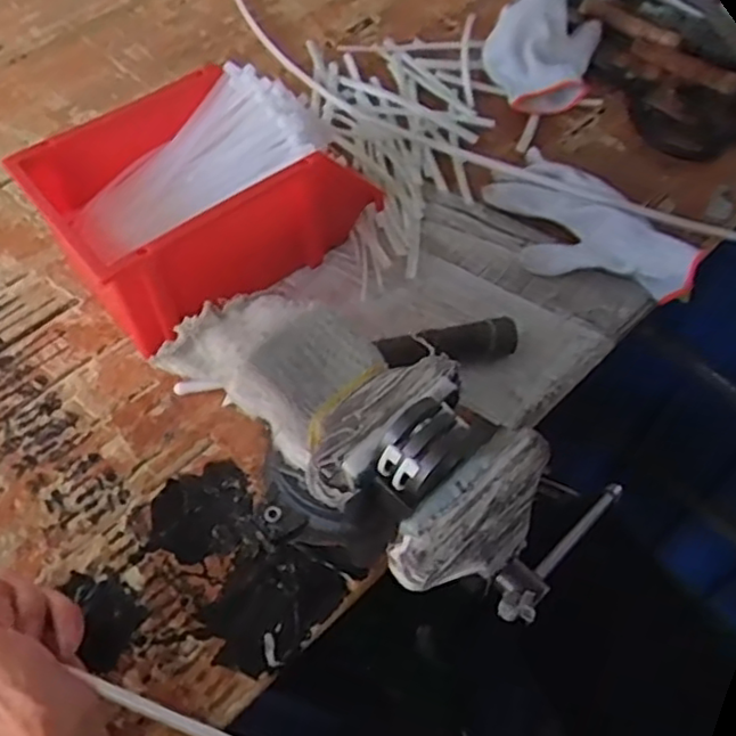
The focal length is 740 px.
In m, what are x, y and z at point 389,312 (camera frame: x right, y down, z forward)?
(0.018, -0.046, 0.616)

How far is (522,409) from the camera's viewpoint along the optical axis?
1.857 ft

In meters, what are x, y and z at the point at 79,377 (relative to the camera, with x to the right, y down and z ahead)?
(-0.223, 0.007, 0.572)

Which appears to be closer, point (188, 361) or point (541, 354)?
point (188, 361)

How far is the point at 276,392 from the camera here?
437 millimetres

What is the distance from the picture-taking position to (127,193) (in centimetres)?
60.1

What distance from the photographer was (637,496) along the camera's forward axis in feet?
3.80

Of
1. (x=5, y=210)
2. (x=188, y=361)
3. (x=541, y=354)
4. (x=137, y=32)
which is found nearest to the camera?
(x=188, y=361)

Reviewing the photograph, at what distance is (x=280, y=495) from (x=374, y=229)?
261mm

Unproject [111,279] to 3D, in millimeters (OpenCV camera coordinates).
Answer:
(-169, -58, 489)

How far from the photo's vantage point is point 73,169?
57.3cm

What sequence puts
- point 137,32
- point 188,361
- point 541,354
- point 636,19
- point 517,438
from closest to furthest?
point 517,438, point 188,361, point 541,354, point 137,32, point 636,19

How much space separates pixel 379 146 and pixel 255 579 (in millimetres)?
432

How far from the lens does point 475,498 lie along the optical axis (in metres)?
0.39

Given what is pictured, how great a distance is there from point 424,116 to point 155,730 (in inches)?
23.29

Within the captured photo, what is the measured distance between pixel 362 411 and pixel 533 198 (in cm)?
34.6

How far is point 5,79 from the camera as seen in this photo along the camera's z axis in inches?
31.43

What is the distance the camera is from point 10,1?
88.7 cm

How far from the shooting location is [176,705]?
44.4 cm

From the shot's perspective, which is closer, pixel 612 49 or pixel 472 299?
pixel 472 299

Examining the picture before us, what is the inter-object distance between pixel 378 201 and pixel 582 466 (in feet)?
2.17

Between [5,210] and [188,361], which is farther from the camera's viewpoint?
[5,210]

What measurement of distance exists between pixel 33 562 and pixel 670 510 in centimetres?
97.5
